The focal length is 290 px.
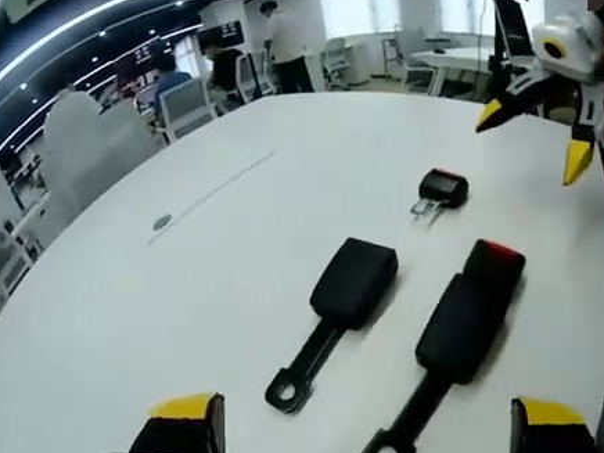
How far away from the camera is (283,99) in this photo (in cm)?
89.7

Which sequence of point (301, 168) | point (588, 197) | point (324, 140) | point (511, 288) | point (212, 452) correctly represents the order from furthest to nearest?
point (324, 140)
point (301, 168)
point (588, 197)
point (511, 288)
point (212, 452)

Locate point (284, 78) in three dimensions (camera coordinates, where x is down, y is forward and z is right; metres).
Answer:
(-1.680, 3.034, -0.265)

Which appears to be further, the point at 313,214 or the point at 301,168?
the point at 301,168

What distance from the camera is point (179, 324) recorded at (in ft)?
0.87

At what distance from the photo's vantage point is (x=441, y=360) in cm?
15.4

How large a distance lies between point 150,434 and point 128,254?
405 mm

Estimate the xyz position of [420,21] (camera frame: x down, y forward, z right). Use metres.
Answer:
(-2.851, 3.020, 1.396)

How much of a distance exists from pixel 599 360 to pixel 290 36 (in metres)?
3.56

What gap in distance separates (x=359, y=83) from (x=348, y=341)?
13.364 ft

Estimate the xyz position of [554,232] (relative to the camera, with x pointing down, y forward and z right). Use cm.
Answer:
(-0.1, 22.4, 26.4)

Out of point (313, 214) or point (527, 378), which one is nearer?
point (527, 378)

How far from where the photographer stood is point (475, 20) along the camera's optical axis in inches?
98.20

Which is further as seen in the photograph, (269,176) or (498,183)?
(269,176)

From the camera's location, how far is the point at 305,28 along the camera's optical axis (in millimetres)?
2905

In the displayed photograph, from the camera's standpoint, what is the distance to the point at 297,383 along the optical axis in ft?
0.62

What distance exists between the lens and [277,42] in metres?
2.87

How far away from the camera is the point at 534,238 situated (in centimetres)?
22.6

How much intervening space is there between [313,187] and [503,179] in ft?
0.84

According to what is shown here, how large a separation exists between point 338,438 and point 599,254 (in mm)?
308

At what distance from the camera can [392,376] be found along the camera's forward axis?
17.6 centimetres

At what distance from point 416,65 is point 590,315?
2.27m

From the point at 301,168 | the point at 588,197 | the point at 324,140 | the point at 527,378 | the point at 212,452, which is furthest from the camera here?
the point at 324,140
